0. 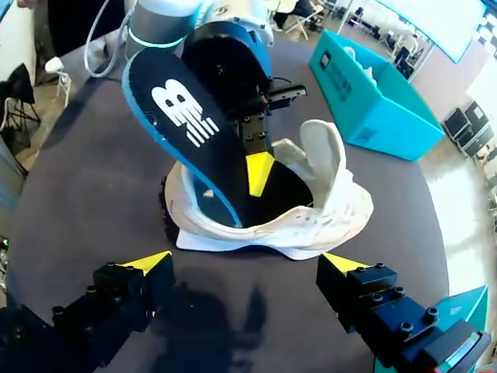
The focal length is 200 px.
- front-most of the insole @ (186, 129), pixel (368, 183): The insole @ (186, 129).
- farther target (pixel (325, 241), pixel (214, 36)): Pixel (325, 241).
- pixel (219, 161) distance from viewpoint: 12.5 cm.
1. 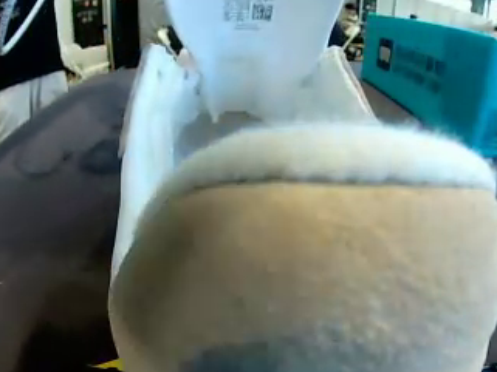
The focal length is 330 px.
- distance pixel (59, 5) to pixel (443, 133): 495.7 cm.
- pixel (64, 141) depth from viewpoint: 37.3 cm.
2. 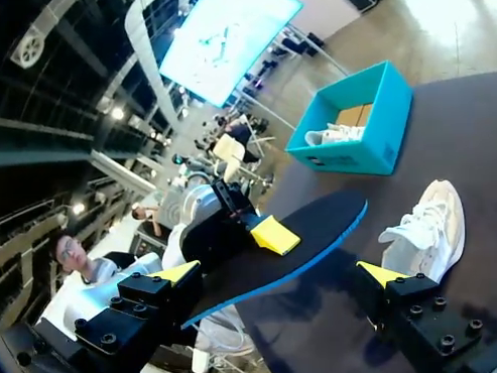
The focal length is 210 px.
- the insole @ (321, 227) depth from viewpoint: 17.5 cm.
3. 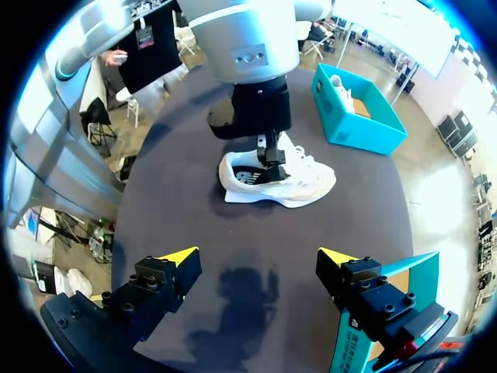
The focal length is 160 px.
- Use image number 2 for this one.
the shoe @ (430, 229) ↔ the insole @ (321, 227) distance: 20.1 cm.
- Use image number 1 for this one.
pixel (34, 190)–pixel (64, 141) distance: 12.3 cm.
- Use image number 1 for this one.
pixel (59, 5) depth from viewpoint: 347.1 cm.
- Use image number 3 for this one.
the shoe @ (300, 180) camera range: 34.4 cm.
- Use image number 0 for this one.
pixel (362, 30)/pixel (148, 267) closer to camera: Pixel (148, 267).
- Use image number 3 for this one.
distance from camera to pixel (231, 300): 30.4 cm.
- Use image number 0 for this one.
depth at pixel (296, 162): 20.9 cm.
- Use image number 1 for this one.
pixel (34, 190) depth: 27.0 cm.
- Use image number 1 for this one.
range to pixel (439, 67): 34.2 cm.
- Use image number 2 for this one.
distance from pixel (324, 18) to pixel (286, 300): 604.7 cm.
